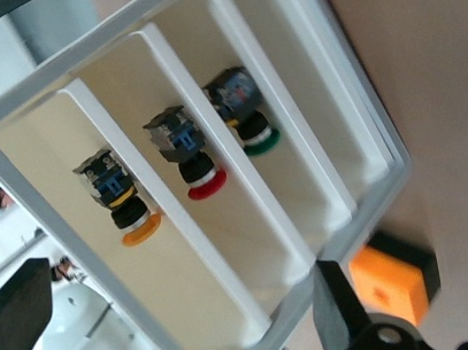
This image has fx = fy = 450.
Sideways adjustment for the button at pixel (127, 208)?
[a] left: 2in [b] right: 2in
[a]
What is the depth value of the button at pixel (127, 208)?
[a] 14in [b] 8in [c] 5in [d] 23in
[a]
